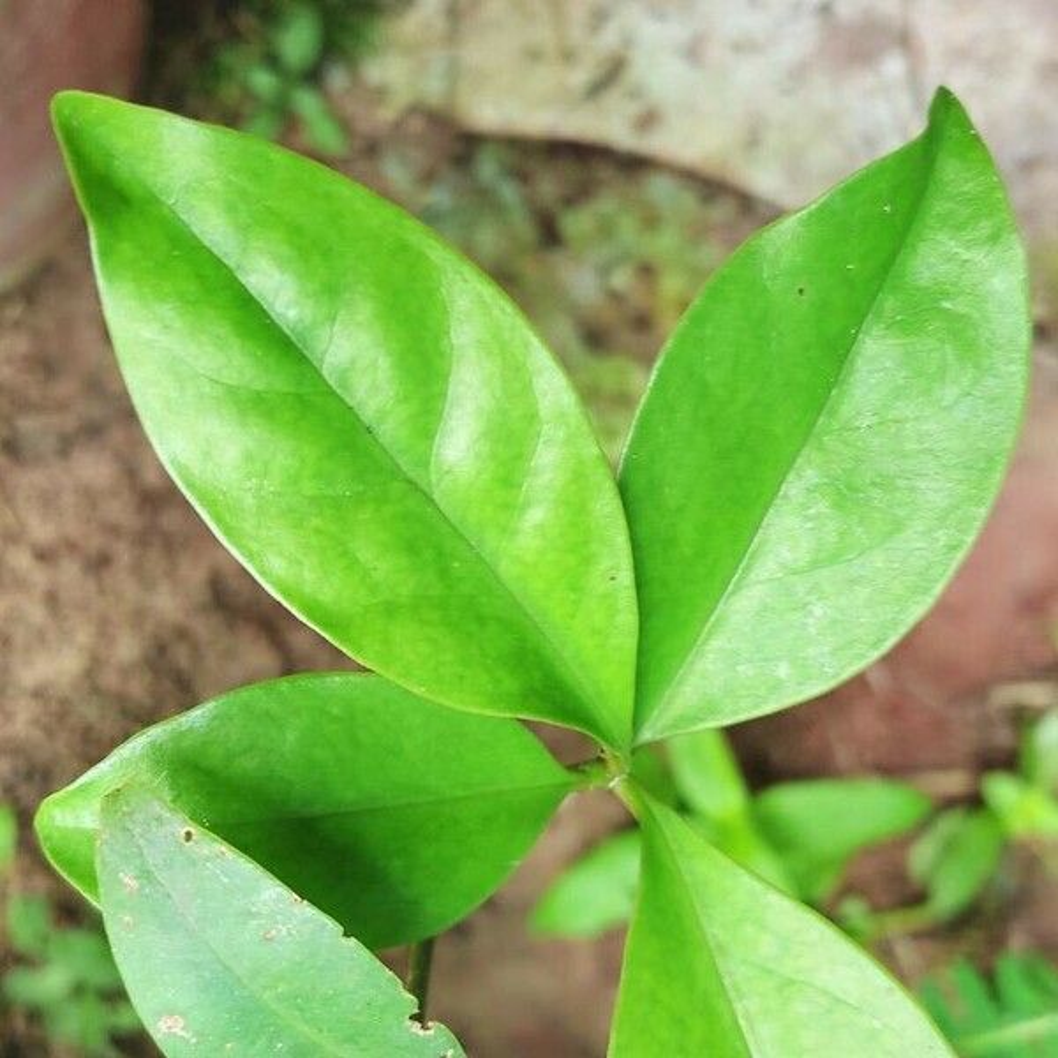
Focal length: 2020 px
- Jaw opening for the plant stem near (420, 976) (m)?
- I'd say 0.003 meters.
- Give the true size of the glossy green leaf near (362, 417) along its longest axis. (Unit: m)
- 0.102 meters or so.
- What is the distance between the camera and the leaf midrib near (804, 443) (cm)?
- The leaf midrib near (804, 443) sits about 24.8 centimeters away.
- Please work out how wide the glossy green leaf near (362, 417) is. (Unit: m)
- 0.044 meters, roughly.
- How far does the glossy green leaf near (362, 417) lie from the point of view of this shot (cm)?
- About 24.2 centimeters from the camera.
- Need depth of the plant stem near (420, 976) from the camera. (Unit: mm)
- The depth is 263 millimeters.
